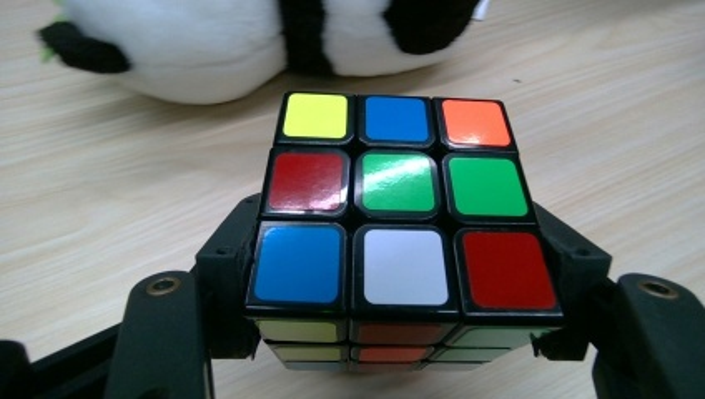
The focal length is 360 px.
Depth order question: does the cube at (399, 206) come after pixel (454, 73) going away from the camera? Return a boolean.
false

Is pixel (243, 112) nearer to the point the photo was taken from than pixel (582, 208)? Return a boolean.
false

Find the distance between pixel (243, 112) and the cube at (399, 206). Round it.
roughly 17 cm

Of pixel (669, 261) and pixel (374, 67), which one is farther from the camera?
pixel (374, 67)

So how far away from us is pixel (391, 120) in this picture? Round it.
roughly 8 cm

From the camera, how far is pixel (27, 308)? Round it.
roughly 15 cm

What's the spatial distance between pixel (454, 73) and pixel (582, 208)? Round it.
roughly 11 cm

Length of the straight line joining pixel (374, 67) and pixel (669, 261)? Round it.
roughly 17 cm

